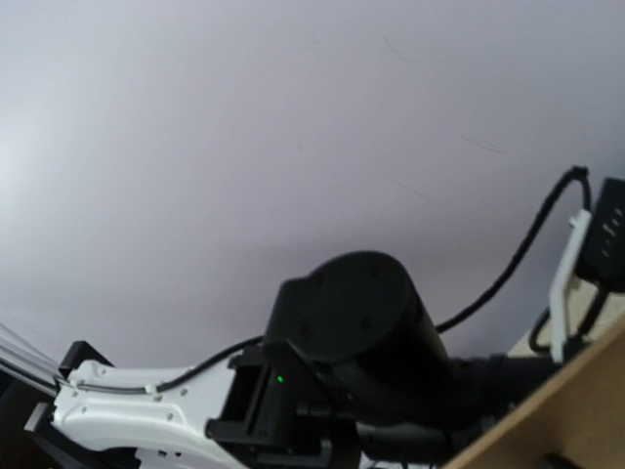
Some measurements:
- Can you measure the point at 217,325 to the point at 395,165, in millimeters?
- approx. 334 millimeters
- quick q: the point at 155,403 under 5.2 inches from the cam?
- no
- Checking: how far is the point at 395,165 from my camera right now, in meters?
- approx. 0.510 meters
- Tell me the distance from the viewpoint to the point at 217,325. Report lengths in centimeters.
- approx. 67.2 centimeters
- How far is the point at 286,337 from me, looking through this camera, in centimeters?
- approx. 20.0 centimeters
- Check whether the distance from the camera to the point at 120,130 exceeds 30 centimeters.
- yes
